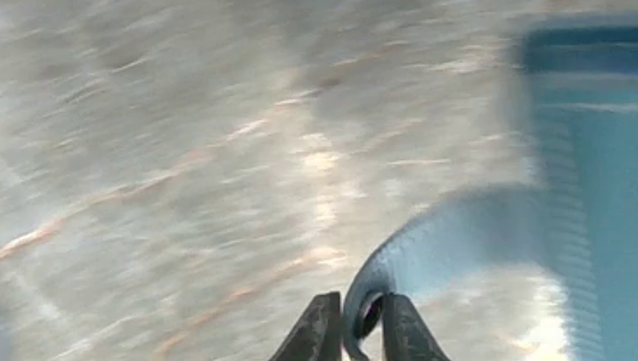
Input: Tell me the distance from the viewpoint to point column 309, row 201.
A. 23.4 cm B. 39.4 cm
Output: A
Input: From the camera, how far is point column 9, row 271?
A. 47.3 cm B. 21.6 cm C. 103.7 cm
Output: B
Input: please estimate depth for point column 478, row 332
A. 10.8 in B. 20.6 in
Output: A
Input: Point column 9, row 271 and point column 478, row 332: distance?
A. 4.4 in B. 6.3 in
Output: B
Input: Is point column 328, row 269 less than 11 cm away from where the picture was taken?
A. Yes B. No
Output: B
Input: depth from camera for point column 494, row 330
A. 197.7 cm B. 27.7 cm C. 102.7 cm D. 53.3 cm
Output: B
